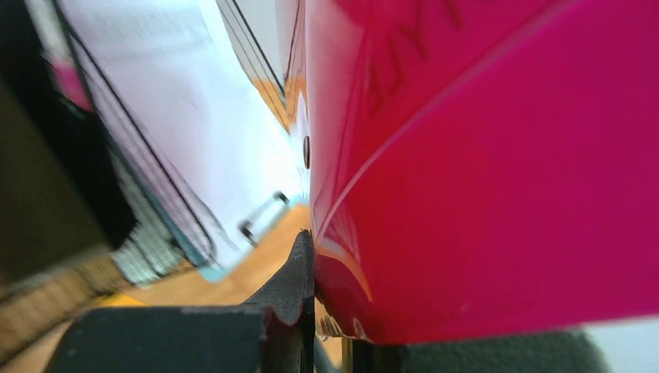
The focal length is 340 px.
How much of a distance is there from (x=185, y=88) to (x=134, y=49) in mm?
57

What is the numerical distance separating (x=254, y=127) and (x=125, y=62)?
6.20 inches

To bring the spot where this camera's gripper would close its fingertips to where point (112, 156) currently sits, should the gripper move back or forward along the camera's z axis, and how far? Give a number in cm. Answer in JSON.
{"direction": "forward", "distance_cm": 14.0}

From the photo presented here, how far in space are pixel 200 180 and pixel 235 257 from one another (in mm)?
85

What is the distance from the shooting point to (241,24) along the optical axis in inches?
17.11

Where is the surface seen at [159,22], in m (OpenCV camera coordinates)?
(-0.188, -0.179, 0.355)

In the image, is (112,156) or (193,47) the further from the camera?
(193,47)

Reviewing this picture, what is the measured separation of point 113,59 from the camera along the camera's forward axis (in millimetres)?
301

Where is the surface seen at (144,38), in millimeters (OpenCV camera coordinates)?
(-193, -153, 335)

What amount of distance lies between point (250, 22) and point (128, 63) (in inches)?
6.97

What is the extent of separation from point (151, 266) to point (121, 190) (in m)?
0.10

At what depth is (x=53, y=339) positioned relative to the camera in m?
0.38

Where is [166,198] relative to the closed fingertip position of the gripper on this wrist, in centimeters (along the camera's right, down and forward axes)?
(-15.1, -0.9, 15.2)

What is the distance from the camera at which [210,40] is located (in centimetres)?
40.7

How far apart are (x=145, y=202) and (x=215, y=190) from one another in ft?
0.22

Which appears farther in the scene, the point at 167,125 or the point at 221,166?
the point at 221,166

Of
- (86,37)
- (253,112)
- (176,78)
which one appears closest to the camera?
(86,37)

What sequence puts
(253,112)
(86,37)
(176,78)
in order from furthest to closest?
(253,112), (176,78), (86,37)

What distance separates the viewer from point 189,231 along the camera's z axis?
1.016ft

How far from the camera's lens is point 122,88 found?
30.0 cm

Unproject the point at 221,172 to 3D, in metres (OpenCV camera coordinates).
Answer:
(-0.123, -0.018, 0.364)

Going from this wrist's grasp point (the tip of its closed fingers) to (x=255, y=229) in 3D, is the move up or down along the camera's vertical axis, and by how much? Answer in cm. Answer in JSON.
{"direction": "down", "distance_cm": 2.7}

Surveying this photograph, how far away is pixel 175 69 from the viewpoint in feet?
1.17

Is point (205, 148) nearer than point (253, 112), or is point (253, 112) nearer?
point (205, 148)

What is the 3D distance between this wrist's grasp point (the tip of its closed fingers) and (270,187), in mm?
286

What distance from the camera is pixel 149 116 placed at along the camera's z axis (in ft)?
1.03

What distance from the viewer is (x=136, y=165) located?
289 mm
